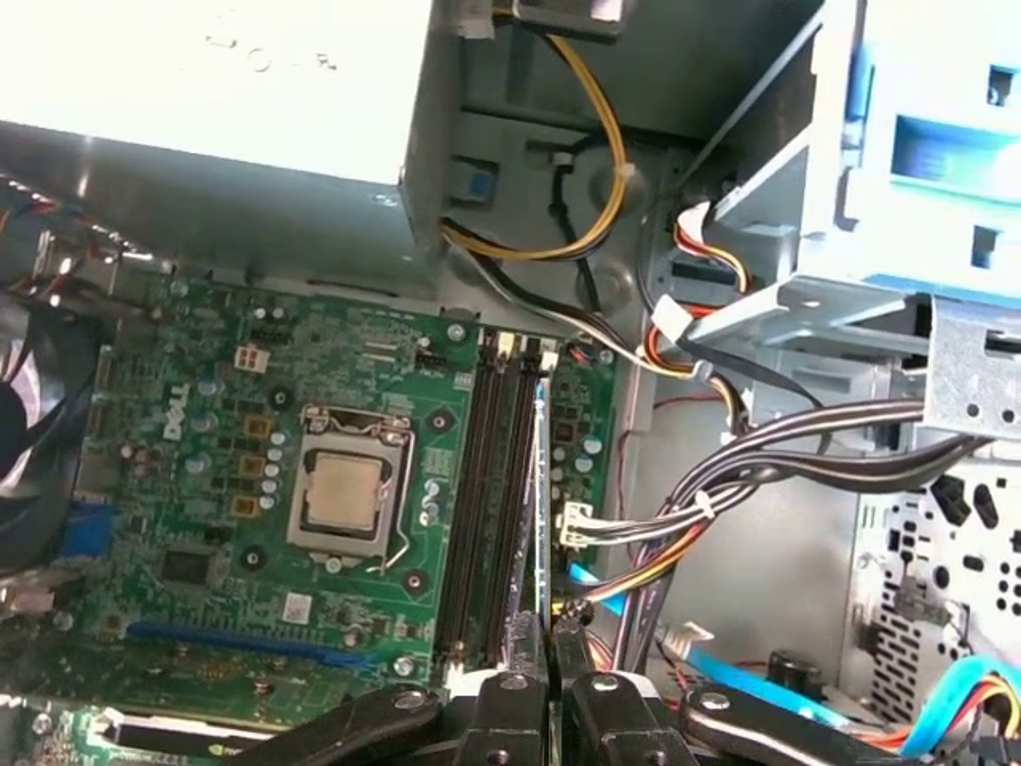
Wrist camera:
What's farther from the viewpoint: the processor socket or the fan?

the processor socket

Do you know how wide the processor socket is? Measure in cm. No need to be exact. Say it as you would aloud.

five centimetres

